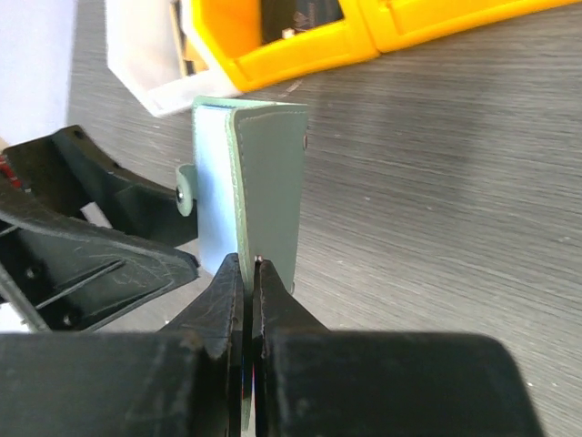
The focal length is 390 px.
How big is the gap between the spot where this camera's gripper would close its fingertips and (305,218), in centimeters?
17.8

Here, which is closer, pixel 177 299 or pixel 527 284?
pixel 527 284

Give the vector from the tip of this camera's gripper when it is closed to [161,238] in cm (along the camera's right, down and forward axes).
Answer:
(-6.6, -0.5, 9.2)

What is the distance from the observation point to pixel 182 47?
38.2 cm

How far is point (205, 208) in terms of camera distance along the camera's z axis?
189 mm

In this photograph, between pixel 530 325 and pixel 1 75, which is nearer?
pixel 530 325

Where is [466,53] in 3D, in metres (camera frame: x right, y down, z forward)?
(0.106, -0.101, 0.248)

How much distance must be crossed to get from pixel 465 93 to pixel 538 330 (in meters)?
0.14

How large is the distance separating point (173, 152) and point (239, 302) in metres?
0.36

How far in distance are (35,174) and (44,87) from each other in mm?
507

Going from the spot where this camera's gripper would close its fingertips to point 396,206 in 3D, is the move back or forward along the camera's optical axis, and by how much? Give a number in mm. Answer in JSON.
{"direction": "forward", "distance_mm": 130}

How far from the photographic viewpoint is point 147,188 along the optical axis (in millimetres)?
234

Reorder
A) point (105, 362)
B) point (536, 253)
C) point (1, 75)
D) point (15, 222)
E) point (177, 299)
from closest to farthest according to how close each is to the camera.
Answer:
1. point (105, 362)
2. point (15, 222)
3. point (536, 253)
4. point (177, 299)
5. point (1, 75)

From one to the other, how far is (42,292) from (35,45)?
1.886 ft

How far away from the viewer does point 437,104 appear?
259 mm

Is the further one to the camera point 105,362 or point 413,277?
point 413,277

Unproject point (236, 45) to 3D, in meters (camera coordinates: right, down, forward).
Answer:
(-0.042, -0.134, 0.302)

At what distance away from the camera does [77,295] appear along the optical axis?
0.19 m

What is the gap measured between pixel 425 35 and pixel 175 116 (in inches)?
10.92

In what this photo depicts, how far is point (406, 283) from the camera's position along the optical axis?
27.7 cm

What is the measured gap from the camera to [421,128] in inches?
10.46

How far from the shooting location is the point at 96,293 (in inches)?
7.49

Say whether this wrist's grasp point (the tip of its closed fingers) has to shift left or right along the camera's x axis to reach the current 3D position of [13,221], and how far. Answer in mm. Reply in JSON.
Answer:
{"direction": "left", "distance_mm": 109}

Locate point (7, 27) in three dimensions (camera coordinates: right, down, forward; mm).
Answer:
(-422, -284, 547)

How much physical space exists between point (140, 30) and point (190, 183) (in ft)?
0.83

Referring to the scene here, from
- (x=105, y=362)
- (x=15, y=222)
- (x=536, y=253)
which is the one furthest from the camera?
(x=536, y=253)

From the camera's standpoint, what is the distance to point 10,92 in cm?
57.0
